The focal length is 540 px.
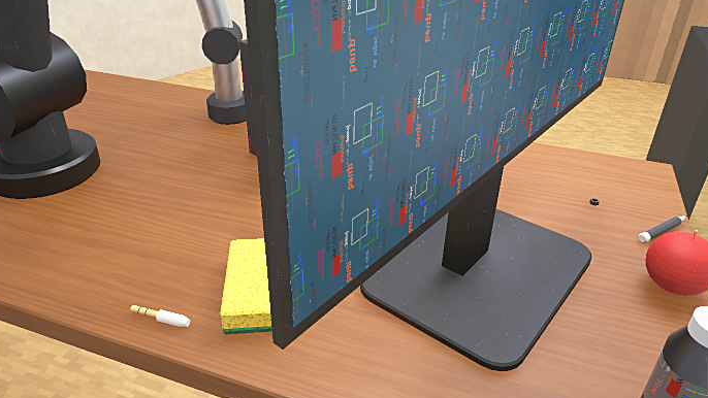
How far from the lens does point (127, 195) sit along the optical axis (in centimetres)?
67.8

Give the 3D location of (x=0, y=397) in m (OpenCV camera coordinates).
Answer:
(-0.928, 0.521, 1.419)

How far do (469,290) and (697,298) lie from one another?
22.9cm

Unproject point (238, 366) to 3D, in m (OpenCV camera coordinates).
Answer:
(-0.097, 0.141, 0.457)

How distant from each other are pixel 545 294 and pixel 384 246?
23.9cm

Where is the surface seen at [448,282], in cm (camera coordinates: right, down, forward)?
(9.4, 8.2, 53.7)

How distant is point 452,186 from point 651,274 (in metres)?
0.265

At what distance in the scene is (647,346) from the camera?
0.484m

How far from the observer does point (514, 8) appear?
39.0cm

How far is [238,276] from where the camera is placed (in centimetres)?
51.2

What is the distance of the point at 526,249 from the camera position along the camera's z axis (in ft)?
1.915

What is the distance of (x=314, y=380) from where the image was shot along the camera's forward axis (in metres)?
0.446

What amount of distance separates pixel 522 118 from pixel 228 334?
33.0 cm

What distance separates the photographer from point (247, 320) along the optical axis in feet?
1.569

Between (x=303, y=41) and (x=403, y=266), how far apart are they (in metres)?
0.359

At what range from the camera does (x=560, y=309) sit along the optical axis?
52.1 centimetres

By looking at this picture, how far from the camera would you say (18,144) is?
0.654 meters
